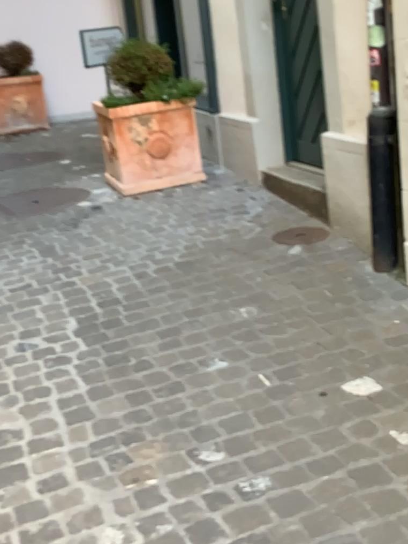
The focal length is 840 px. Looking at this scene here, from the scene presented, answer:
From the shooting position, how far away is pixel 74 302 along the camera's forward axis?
3.65m

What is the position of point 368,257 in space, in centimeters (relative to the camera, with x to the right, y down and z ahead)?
(73, -6, 373)

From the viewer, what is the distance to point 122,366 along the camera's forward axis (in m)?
3.05

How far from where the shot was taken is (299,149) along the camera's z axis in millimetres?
4842

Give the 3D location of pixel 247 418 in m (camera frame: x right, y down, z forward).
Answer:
(0.13, 0.45, 2.63)

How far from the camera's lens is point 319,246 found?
13.0ft

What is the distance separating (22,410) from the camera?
2803mm

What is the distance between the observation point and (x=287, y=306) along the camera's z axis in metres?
3.40

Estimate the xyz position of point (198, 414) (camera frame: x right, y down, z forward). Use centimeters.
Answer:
(-1, 45, 269)

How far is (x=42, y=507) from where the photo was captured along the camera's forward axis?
2.30m

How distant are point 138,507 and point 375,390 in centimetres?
88

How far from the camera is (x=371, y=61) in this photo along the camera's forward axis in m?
3.44

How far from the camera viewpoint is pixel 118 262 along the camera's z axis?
4.08 metres
